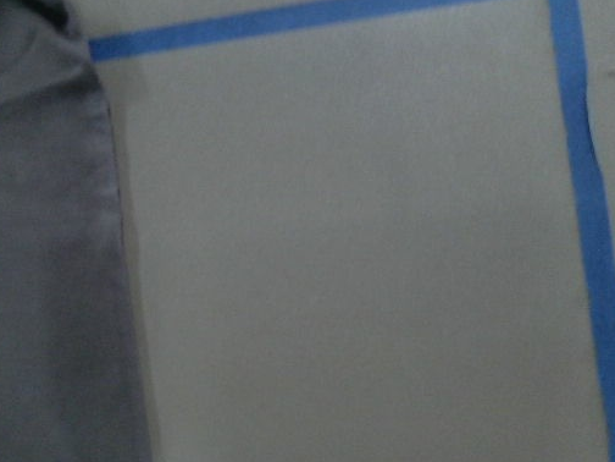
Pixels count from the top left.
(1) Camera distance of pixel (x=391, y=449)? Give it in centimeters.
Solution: About 19.4 centimeters.
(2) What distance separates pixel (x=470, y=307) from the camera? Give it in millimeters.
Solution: About 196 millimeters.
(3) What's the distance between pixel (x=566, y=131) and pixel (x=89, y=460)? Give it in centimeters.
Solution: About 20.6 centimeters.
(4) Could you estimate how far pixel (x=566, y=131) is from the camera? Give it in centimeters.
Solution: About 19.8 centimeters.
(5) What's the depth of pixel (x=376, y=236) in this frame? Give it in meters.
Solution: About 0.201 meters.
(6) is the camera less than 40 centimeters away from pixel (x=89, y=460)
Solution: Yes.
